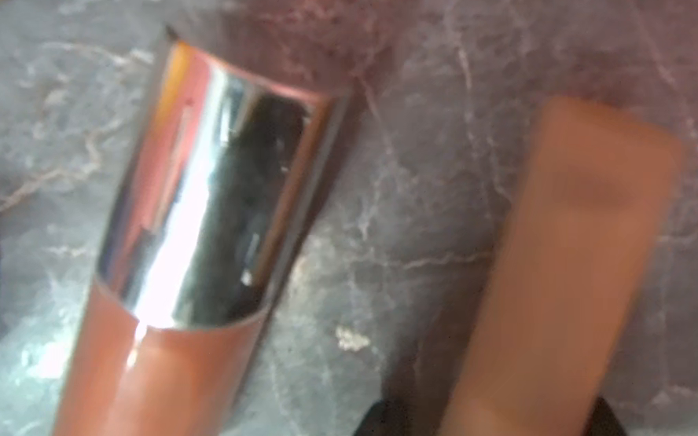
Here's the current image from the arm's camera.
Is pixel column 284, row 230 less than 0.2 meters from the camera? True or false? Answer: true
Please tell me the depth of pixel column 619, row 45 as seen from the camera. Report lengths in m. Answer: 0.07 meters
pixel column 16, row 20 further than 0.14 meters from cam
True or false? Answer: false
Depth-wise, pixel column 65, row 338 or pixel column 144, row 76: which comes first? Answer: pixel column 144, row 76
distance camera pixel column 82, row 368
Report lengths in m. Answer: 0.09 meters
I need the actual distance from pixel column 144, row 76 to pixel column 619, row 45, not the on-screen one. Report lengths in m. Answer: 0.07 meters
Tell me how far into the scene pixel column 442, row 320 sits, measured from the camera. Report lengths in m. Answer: 0.09 meters
